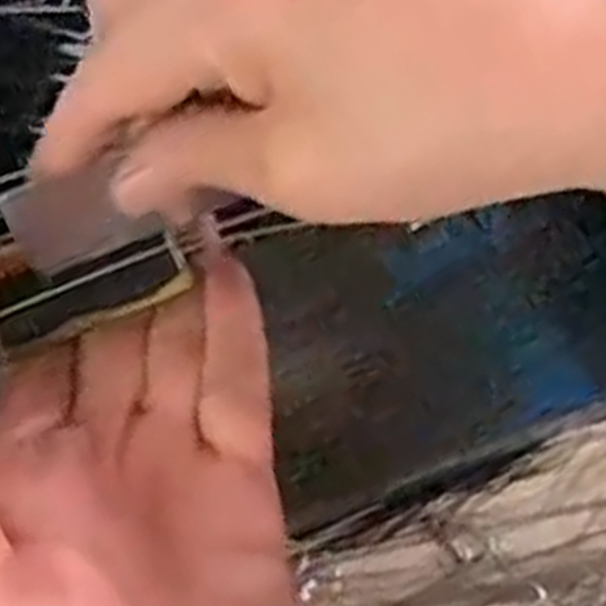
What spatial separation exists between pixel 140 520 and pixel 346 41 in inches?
4.70

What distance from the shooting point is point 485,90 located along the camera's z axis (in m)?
0.241

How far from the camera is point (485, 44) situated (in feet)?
0.778

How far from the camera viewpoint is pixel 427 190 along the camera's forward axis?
0.829 ft

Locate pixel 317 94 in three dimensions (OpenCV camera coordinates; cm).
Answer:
(0.3, -4.2, 24.2)

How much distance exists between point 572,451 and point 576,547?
0.038 m

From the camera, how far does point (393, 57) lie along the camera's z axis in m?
0.239

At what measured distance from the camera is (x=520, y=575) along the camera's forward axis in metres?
0.434

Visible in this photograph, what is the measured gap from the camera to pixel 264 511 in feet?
0.948

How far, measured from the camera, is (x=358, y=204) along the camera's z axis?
25.4 centimetres

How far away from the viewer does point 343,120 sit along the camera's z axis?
0.245m

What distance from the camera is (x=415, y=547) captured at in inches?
17.31

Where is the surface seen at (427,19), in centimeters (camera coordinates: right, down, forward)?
(2.5, -5.6, 23.6)

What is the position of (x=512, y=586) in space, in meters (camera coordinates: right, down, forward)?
(0.076, 0.102, 0.432)

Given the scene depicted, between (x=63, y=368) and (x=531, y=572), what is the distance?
20.9 cm
